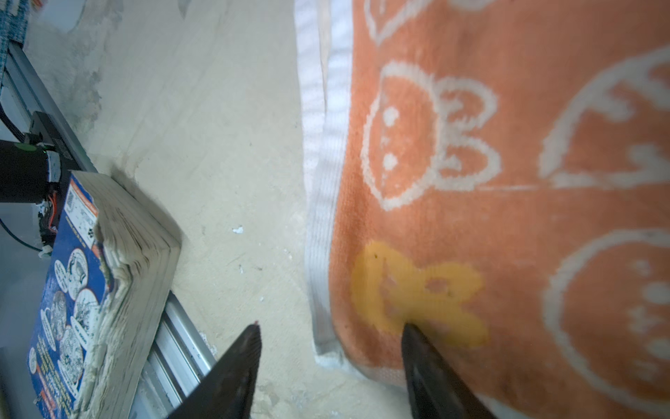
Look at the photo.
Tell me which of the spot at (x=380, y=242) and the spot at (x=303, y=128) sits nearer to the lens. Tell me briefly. The spot at (x=380, y=242), I think.
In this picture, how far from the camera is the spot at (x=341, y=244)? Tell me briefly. Depth: 0.111 m.
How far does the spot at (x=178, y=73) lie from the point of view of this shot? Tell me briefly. 0.182 m.
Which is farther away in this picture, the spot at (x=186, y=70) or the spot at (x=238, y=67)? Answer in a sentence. The spot at (x=186, y=70) is deeper.
